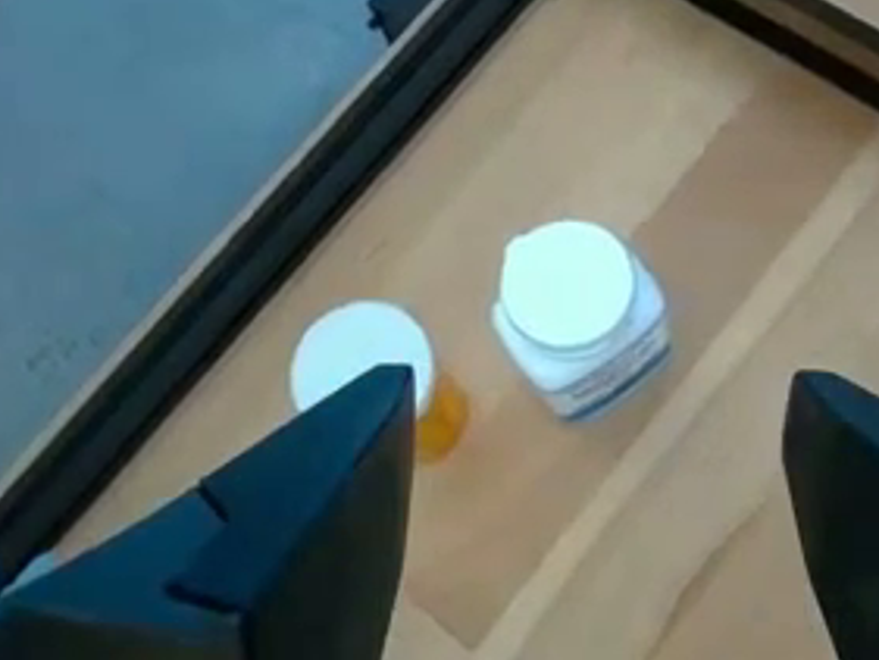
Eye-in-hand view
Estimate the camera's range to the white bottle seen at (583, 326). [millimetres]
288 millimetres
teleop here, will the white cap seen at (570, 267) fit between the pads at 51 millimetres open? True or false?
True
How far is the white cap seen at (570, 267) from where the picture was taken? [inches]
12 inches
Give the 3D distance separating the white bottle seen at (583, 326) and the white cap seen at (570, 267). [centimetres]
2 centimetres
